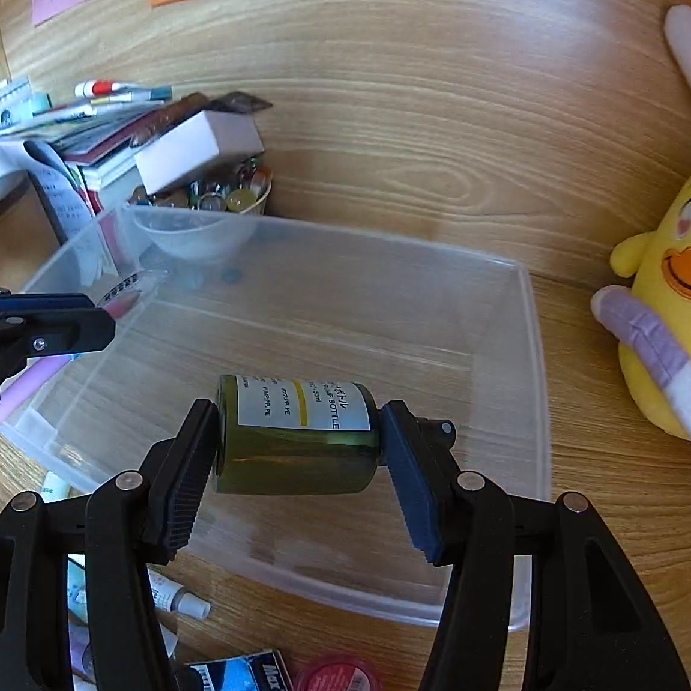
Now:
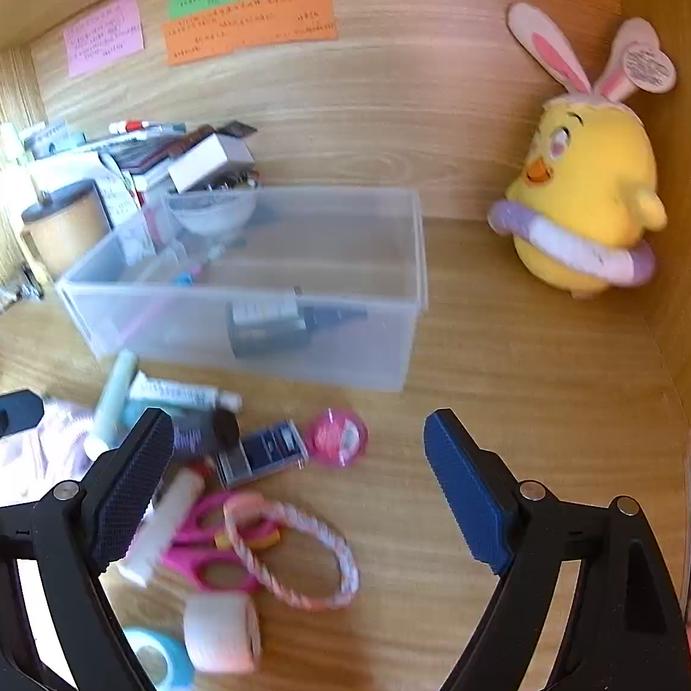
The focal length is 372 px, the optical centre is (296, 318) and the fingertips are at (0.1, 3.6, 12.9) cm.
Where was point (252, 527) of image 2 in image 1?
out of view
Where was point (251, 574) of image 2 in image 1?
out of view
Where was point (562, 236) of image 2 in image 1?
out of view
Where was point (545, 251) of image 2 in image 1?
[677, 412]
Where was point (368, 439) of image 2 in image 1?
[380, 687]
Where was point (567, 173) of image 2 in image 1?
out of view
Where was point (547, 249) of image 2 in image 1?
[682, 414]
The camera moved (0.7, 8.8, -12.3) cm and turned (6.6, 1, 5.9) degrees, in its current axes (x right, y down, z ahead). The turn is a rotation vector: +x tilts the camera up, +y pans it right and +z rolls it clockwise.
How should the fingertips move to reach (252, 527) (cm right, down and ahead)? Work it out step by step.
Match in image 1: out of view, so can't triangulate
Estimated depth ≈ 16.4 cm
Right of the camera ≈ -2.2 cm
Down from the camera ≈ 10.4 cm
From the fingertips = (right, down, depth) − fingertips = (-2.2, 10.4, 16.4) − (0.1, 3.6, 12.9) = (-2.3, 6.8, 3.5) cm
Would the fingertips close on that exact spot? no
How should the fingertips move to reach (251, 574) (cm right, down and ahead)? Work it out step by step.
Match in image 1: out of view, so can't triangulate
Estimated depth ≈ 14.4 cm
Right of the camera ≈ -2.1 cm
Down from the camera ≈ 12.1 cm
From the fingertips = (right, down, depth) − fingertips = (-2.1, 12.1, 14.4) − (0.1, 3.6, 12.9) = (-2.2, 8.5, 1.5) cm
Would the fingertips close on that exact spot? no
